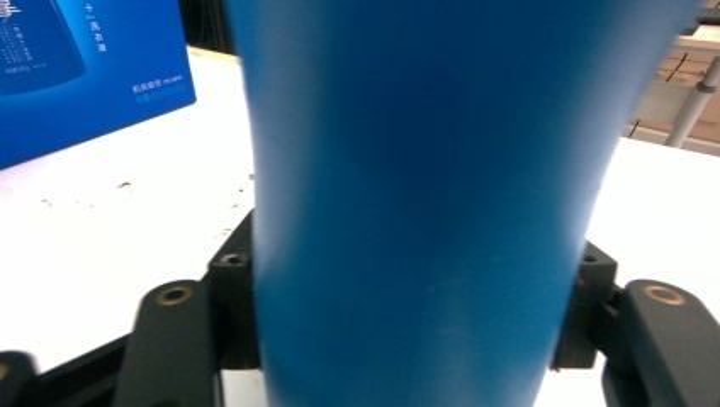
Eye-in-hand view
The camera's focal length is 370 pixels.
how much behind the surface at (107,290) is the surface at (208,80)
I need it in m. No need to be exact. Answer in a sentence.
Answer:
Depth difference is 0.26m.
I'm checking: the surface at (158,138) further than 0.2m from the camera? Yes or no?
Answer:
Yes.
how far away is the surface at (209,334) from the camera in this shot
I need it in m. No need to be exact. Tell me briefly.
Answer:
0.06m from the camera.
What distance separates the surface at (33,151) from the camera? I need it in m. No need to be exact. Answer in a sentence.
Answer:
The depth is 0.26m.
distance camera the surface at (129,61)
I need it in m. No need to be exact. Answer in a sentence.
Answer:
I'd say 0.29m.
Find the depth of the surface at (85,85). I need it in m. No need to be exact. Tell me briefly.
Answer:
Looks like 0.27m.
